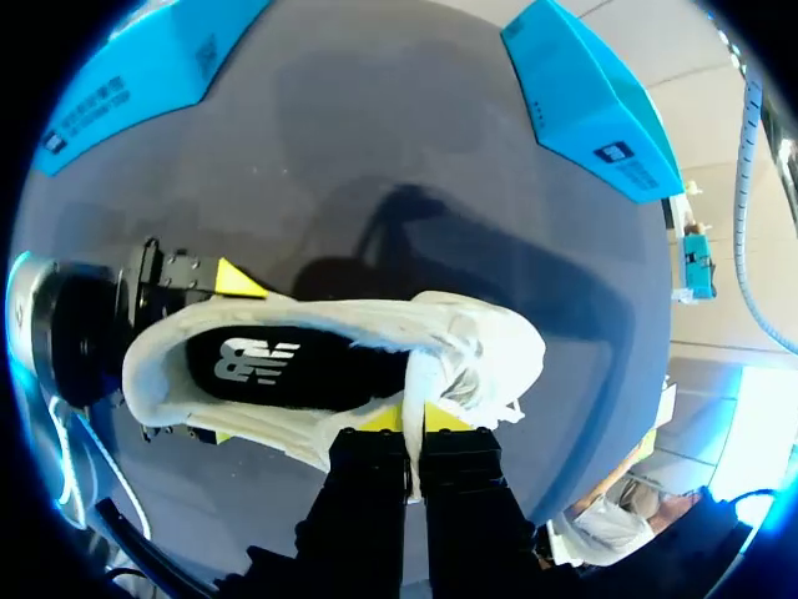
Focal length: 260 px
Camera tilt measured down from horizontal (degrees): 73
